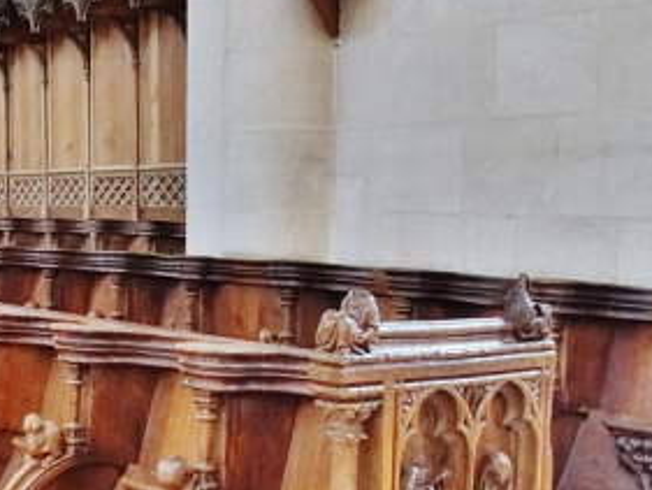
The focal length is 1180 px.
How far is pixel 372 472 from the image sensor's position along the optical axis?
187 centimetres

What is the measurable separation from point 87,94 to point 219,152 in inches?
98.7

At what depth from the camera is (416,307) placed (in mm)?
3954

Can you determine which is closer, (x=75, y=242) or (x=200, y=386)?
(x=200, y=386)

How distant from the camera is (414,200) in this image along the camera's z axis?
4.51 metres

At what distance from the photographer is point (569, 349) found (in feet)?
10.5

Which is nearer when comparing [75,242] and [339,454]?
[339,454]

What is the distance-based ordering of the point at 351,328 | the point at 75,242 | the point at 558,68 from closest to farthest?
the point at 351,328 < the point at 558,68 < the point at 75,242

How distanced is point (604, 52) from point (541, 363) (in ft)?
6.16

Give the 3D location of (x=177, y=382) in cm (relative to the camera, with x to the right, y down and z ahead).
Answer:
(-32, 29, 251)

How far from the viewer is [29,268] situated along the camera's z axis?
5.33 m

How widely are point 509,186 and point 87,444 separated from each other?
6.78 feet

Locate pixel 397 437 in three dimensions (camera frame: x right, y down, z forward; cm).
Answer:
(11, 31, 188)

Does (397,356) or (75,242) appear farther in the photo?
(75,242)

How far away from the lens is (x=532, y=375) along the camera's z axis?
214 centimetres

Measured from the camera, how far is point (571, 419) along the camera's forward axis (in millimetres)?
3179

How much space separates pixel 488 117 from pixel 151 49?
3.15 metres

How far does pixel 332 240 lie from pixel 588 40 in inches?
57.4

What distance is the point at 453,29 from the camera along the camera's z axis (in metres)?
4.34

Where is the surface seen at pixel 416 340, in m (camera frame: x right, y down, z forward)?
(0.15, 0.16, 1.97)

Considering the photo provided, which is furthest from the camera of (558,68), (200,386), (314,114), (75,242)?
(75,242)

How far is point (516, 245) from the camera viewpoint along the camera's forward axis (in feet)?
13.4

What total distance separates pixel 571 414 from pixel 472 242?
3.76 ft
